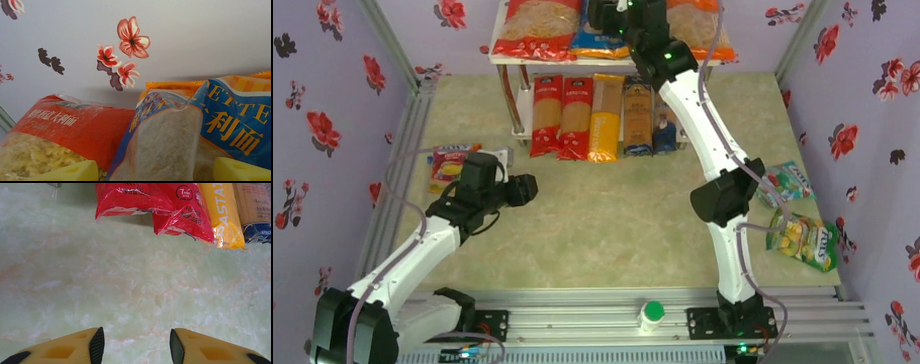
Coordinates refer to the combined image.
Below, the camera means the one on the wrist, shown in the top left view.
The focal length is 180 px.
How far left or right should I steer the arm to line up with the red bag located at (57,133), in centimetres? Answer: Close to 9.1 cm to the left.
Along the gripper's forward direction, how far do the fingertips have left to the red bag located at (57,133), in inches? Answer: Approximately 2.8 in.
